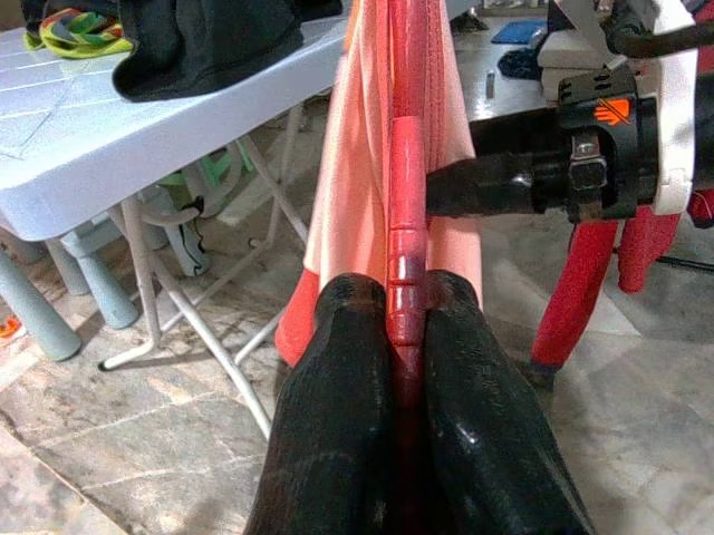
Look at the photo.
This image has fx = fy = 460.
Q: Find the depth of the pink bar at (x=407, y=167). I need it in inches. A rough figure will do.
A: Approx. 3 in
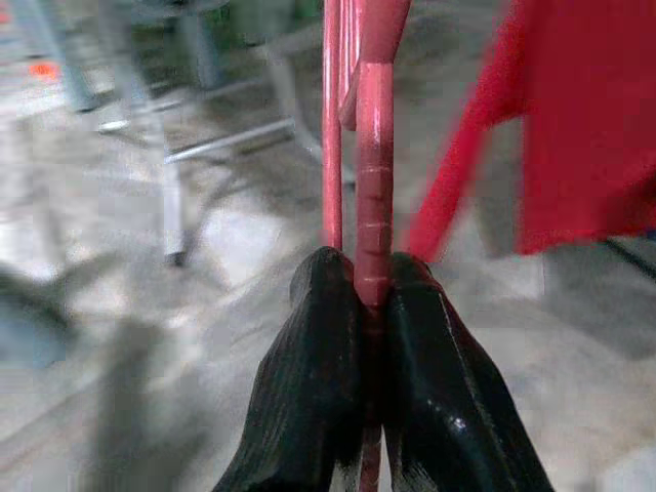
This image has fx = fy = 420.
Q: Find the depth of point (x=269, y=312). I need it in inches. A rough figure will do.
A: Approx. 35 in
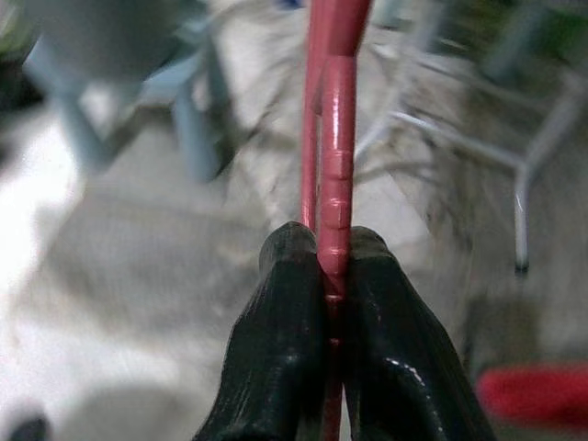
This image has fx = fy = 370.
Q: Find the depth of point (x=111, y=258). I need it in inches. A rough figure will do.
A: Approx. 31 in
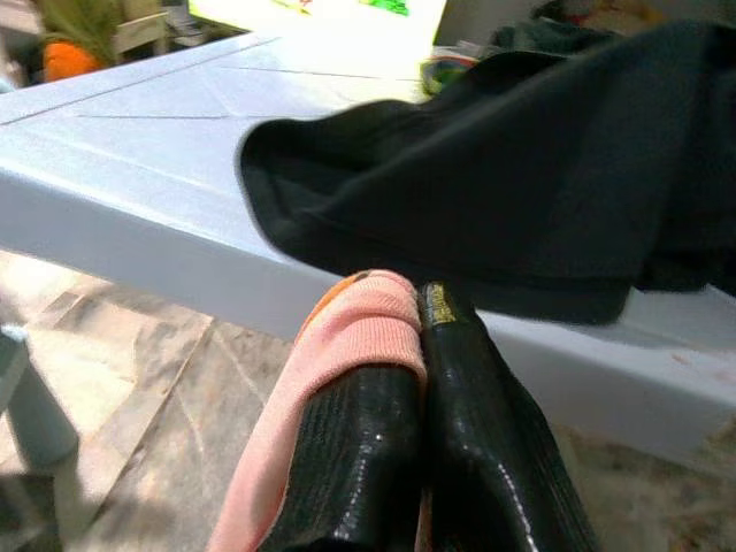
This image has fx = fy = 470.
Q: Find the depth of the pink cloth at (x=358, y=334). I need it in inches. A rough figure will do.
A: Approx. 3 in
